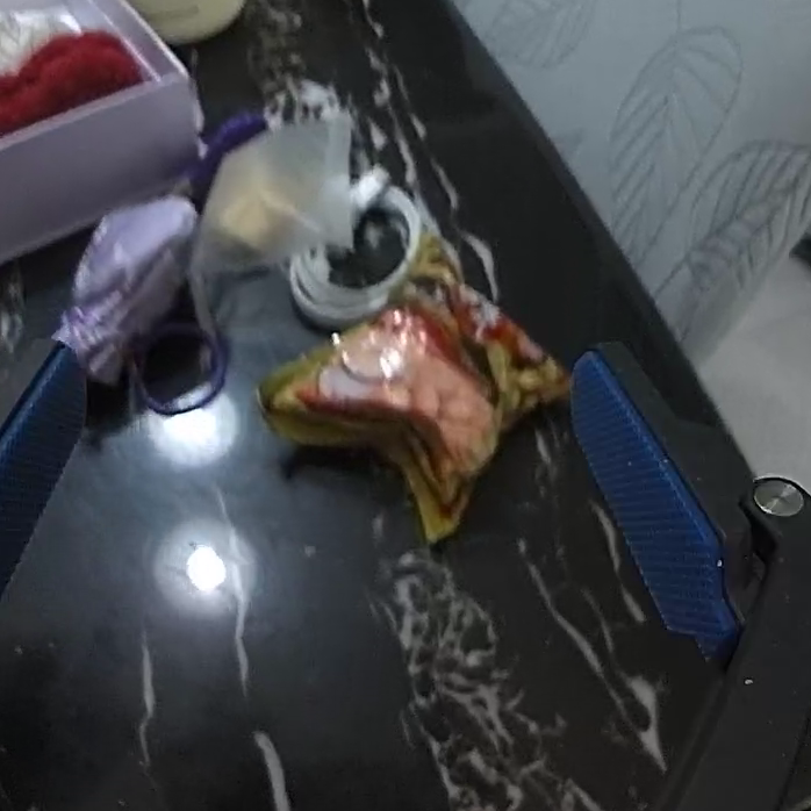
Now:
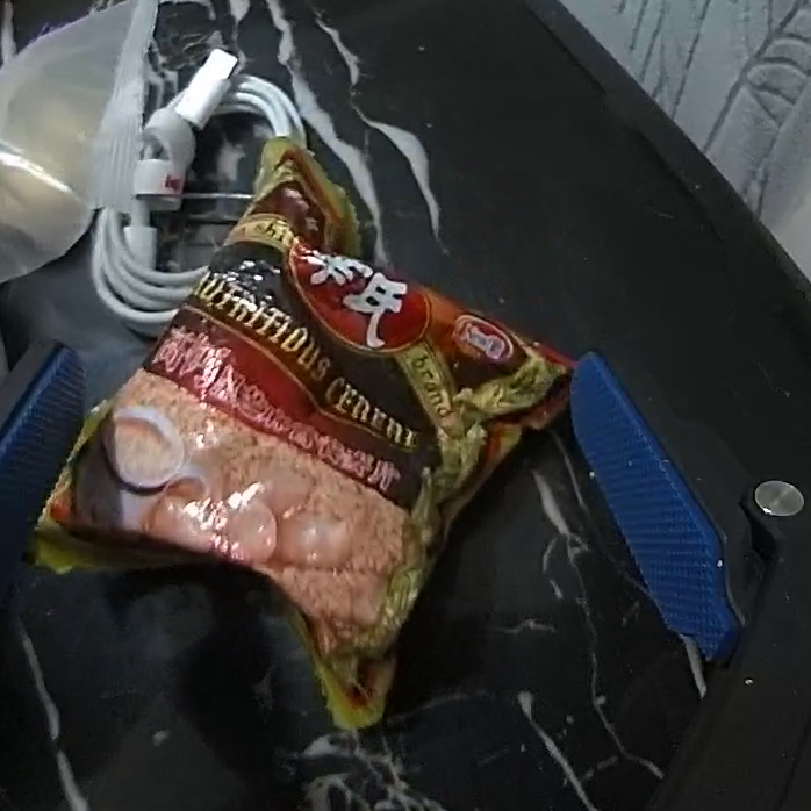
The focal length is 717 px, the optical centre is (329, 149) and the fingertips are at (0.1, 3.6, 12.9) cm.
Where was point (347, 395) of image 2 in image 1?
[466, 357]
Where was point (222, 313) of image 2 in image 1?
[420, 304]
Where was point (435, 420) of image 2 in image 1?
[498, 382]
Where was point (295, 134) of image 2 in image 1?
[421, 230]
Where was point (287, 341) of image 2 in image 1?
[448, 323]
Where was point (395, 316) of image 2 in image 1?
[491, 326]
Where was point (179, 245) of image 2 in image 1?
[339, 277]
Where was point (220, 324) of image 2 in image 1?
[418, 310]
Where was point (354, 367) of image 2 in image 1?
[470, 345]
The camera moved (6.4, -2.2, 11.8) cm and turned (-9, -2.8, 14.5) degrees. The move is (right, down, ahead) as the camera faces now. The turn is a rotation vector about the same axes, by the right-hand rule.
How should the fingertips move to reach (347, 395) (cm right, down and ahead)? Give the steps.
In image 1: (466, 357)
Lens distortion: small
Corrected for the turn = (466, 357) rotated by (9, 2.8, -14.5) degrees = (531, 198)
Disparity in y = 198 − 395 = -197 px
Pixels from centre = 198 − 149 = 49 px
Depth = (focal length × move down − pixels from centre × move ahead) / disparity = (717 × (-2.2) − 49 × 11.8) / (-197) = (-1577.4 − 578.2) / (-197) = -2155.6 / (-197) = 10.9 cm
Right of the camera = (x − centre x) × depth / focal length = (347 − 329) × 10.9 / 717 = 0.3 cm
Down from the camera = (y − centre y) × depth / focal length = (395 − 149) × 10.9 / 717 = 3.7 cm
Offset = (right, down, depth) − fingertips = (0.3, 3.7, 10.9) − (0.1, 3.6, 12.9) = (0.2, 0.1, -2.0) cm
Between the fingers? yes
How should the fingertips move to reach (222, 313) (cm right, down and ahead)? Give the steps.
In image 1: (420, 304)
Lens distortion: small
Corrected for the turn = (420, 304) rotated by (9, 2.8, -14.5) degrees = (475, 159)
Disparity in x = 475 − 222 = 253 px
Pixels from centre = 475 − 329 = 146 px
Depth = (focal length × move right − pixels from centre × move ahead) / disparity = (717 × 6.4 − 146 × 11.8) / 253 = (4588.8 − 1722.8) / 253 = 2866 / 253 = 11.3 cm
Right of the camera = (x − centre x) × depth / focal length = (222 − 329) × 11.3 / 717 = -1.7 cm
Down from the camera = (y − centre y) × depth / focal length = (313 − 149) × 11.3 / 717 = 2.6 cm
Offset = (right, down, depth) − fingertips = (-1.7, 2.6, 11.3) − (0.1, 3.6, 12.9) = (-1.8, -1.0, -1.6) cm
Between the fingers? maybe
